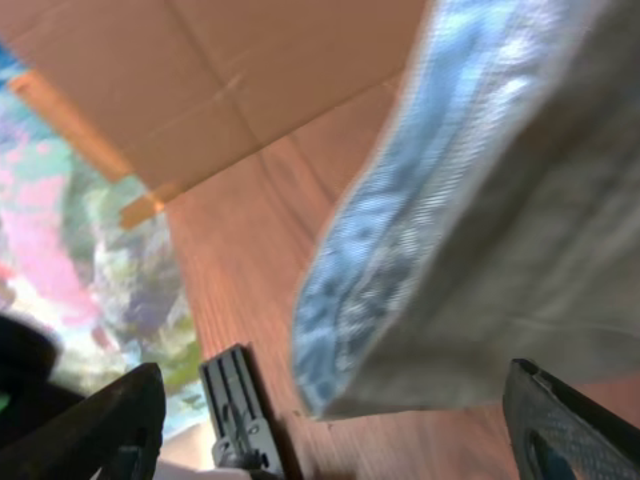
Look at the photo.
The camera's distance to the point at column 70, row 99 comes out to sixty-two centimetres.
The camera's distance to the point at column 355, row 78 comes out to seventy-seven centimetres.
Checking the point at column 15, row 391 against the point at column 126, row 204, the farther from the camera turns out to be the point at column 126, row 204.
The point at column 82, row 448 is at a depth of seven centimetres.
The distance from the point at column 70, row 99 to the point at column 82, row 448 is sixty-eight centimetres.
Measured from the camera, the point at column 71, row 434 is six centimetres away.
